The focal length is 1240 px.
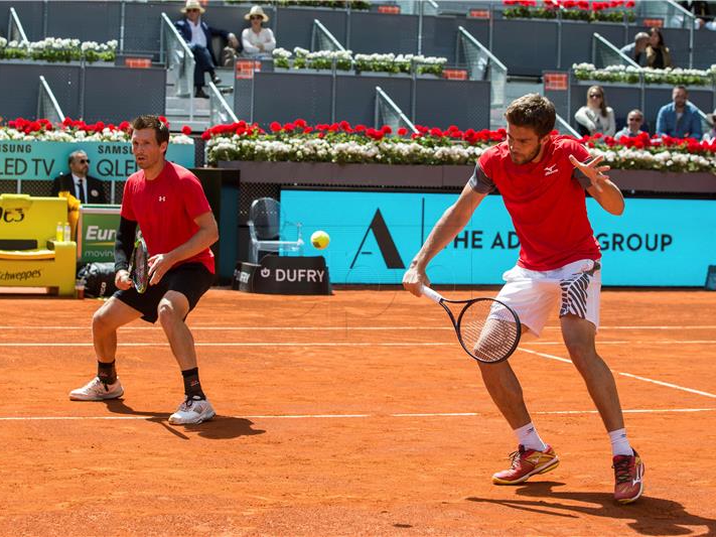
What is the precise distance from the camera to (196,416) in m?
7.49

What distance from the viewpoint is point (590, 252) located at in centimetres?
600

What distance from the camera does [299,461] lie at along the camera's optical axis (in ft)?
21.2

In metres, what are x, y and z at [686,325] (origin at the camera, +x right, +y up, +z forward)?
(3.86, -0.68, 14.51)

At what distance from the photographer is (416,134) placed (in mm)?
19279

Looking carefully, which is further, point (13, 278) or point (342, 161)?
point (342, 161)

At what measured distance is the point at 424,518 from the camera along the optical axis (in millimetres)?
5273

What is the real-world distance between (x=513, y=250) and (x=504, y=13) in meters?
7.67

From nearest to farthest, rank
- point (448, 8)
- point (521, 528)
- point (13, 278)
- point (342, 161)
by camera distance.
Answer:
point (521, 528), point (13, 278), point (342, 161), point (448, 8)

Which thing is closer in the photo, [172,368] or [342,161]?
[172,368]

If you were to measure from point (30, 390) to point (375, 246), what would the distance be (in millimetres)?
10311

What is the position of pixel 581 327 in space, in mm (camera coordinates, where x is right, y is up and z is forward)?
(1053, -280, 5813)

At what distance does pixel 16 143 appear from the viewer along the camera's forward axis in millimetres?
17264

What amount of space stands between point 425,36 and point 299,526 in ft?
65.3

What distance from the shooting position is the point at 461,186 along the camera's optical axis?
19.2m

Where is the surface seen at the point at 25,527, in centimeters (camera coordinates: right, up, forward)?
(-133, -104, 495)

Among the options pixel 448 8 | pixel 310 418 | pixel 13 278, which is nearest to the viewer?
pixel 310 418

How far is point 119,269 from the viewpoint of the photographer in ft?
26.3

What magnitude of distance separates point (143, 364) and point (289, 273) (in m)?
7.15

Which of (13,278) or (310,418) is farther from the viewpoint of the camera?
(13,278)

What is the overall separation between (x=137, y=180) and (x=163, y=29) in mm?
14935

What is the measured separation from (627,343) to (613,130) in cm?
898

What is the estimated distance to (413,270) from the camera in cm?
594
